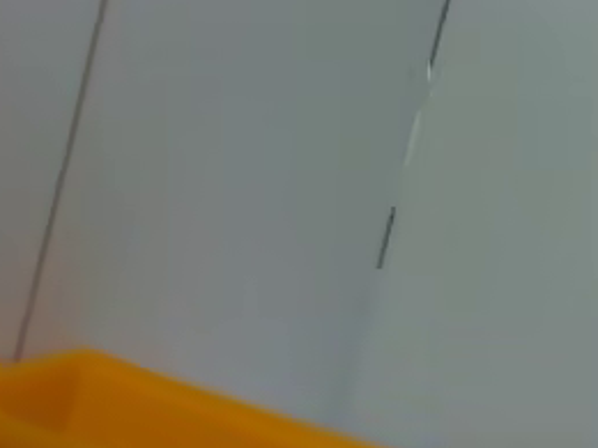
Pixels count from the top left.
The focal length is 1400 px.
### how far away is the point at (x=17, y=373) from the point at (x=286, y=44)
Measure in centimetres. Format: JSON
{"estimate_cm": 25.9}

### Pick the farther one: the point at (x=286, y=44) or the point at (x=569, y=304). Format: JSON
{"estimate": "point at (x=569, y=304)"}

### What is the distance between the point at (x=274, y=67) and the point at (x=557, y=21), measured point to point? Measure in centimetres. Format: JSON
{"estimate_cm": 26.1}

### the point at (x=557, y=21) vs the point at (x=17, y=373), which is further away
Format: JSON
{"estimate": "point at (x=557, y=21)"}

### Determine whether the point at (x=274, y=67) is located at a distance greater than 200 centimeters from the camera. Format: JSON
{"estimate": false}

